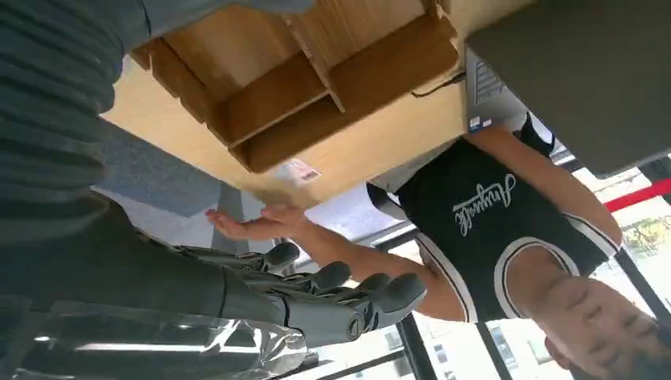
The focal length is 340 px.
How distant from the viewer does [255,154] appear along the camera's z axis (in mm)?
301

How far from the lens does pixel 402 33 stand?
11.04 inches

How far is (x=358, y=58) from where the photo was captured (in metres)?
0.290

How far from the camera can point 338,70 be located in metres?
0.294

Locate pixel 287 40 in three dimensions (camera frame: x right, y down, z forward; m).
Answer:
(-0.039, -0.123, 0.278)

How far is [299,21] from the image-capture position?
0.259m

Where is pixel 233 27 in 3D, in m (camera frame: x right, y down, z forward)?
(-0.080, -0.129, 0.266)

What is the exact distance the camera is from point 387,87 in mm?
268

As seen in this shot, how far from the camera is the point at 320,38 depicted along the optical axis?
0.917 ft

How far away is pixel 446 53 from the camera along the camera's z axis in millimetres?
257

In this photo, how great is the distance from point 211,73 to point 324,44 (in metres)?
0.097

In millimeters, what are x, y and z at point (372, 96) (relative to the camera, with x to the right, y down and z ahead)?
(29, -75, 271)

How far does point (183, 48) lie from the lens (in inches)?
10.67

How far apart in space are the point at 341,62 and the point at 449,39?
0.089 m

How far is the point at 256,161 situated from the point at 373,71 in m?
0.124
